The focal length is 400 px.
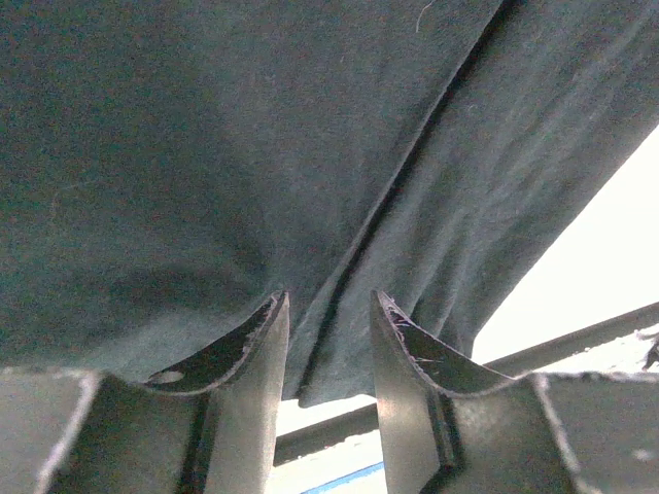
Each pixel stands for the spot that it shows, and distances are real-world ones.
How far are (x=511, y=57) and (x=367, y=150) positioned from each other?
0.059 m

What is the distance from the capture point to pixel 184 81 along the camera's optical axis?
0.347 feet

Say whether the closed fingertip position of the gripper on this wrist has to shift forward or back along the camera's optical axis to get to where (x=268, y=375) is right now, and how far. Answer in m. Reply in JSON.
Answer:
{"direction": "back", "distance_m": 0.048}

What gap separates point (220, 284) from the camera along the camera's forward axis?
0.148 meters

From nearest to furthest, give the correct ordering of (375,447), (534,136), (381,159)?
(381,159), (534,136), (375,447)

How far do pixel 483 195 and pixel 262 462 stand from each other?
0.133 meters

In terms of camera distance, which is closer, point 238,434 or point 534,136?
point 238,434

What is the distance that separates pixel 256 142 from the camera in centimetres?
12.2

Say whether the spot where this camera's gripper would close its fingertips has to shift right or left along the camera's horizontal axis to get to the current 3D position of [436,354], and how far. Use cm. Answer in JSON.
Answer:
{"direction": "right", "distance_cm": 2.5}

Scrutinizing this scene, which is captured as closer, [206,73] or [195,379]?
[195,379]

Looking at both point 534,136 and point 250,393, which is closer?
point 250,393

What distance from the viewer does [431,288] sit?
195 mm

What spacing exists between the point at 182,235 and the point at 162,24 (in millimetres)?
61

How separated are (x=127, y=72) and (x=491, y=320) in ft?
0.748

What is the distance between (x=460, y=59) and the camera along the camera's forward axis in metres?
0.130

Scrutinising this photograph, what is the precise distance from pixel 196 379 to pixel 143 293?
0.264 feet

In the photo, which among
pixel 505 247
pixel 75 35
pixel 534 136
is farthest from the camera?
pixel 505 247

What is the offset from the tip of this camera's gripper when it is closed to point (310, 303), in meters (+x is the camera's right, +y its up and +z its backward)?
(-0.006, -0.006, -0.023)

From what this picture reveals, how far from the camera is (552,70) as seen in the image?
0.146 m

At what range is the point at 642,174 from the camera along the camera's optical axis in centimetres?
20.7

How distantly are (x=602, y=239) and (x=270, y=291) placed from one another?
20.0 cm

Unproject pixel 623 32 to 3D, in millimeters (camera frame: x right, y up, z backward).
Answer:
(108, 79, -147)

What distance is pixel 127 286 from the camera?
0.135 m

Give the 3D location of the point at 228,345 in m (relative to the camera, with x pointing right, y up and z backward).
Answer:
(-0.023, -0.023, -0.093)

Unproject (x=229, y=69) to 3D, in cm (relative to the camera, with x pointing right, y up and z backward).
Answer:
(-2.7, 4.8, -10.8)

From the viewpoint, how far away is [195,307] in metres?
0.149

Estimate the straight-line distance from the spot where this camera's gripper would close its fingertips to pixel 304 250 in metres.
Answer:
0.019
